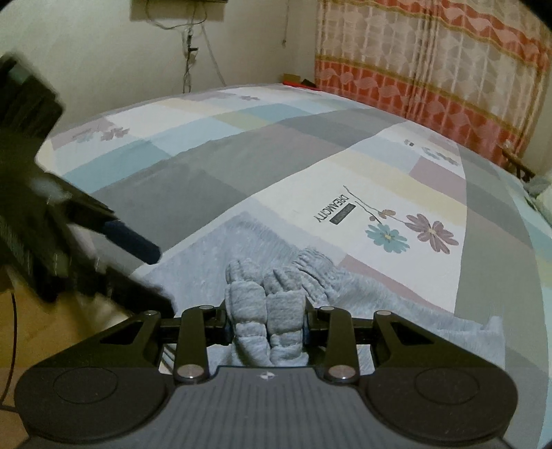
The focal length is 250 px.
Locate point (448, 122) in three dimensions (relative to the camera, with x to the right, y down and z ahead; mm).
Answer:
(1617, -1027, 1704)

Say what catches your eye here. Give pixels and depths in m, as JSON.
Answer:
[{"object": "bed", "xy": [214, 166], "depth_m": 0.454}, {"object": "light grey garment", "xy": [242, 249], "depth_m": 0.296}]

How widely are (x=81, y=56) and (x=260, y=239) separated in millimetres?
1508

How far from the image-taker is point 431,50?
1459mm

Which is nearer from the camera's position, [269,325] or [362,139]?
[269,325]

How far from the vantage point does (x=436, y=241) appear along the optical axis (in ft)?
1.172

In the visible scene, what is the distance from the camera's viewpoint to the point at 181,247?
291 millimetres

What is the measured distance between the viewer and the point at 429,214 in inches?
16.40

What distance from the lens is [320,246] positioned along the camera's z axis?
0.317 m

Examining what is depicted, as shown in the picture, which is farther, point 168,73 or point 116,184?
point 168,73

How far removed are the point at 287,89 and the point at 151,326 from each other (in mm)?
1444

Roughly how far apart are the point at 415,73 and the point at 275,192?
231.0cm

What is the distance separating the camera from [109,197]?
0.362 meters

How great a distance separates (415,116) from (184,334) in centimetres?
253.6

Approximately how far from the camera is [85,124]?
2.238 feet

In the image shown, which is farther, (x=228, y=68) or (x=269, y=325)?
(x=228, y=68)

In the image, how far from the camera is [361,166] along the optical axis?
52.4 centimetres

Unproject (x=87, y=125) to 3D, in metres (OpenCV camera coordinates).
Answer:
(-0.631, -0.392, 0.672)
